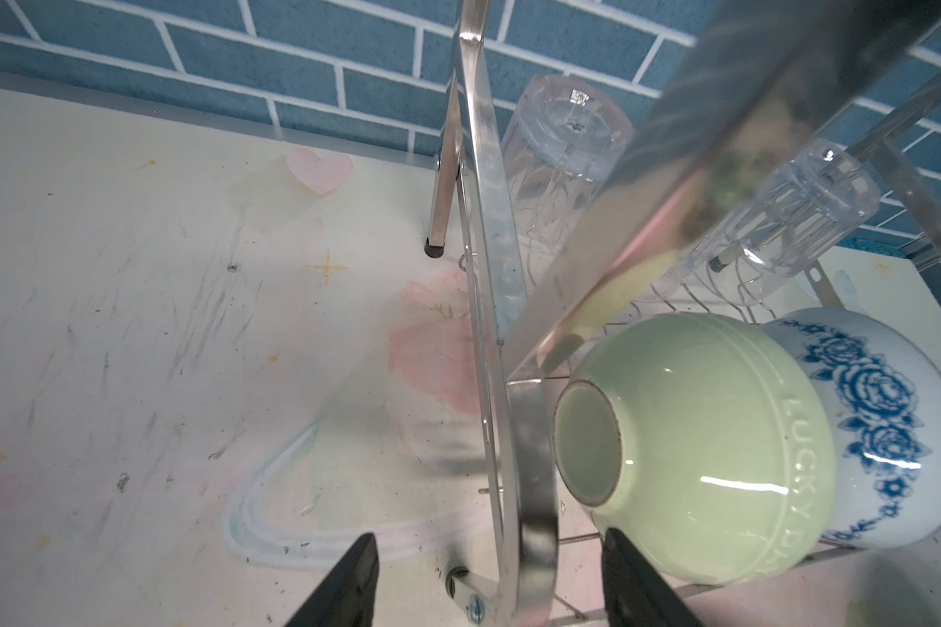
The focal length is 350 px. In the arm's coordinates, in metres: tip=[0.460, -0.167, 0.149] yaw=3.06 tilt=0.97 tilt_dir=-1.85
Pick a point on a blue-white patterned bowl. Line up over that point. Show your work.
Blue-white patterned bowl: at (890, 403)
Going straight down, the gripper lands at: (420, 541)
Offset right in the picture ≈ 0.169 m
Offset up in the picture ≈ 0.047 m
Picture right, in the arm's axes = (cos(yaw), sin(yaw)) = (cos(3.06), sin(3.06)) = (-0.997, 0.082)
Picture up, in the arm's axes = (-sin(yaw), cos(yaw)) = (-0.082, -0.997)
Move = offset right × picture right + offset up × picture up = 0.169 × (-0.997, 0.082) + 0.047 × (-0.082, -0.997) = (-0.172, -0.033) m
Target = tip + move = (0.460, -0.167) + (-0.172, -0.033) = (0.288, -0.200) m
Distance to move = √((-0.172)² + (-0.033)²) = 0.175 m
Lined up already (within 0.02 m)? 0.175 ≥ 0.02, so no
